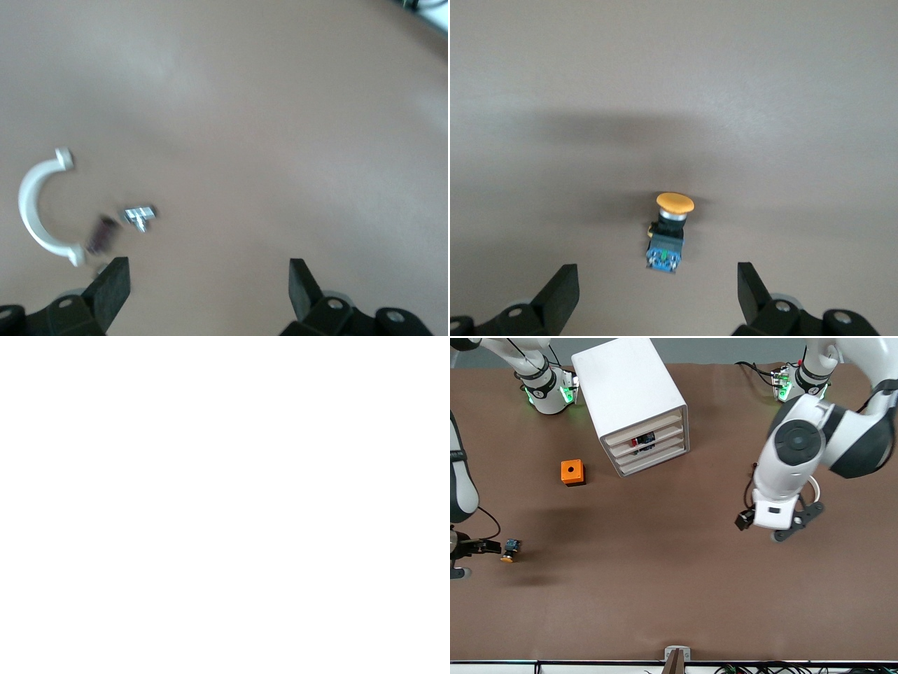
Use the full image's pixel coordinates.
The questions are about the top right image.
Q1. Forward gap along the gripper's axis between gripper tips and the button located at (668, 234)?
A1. That'd be 4.3 inches.

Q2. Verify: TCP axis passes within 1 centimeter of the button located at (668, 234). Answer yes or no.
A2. No.

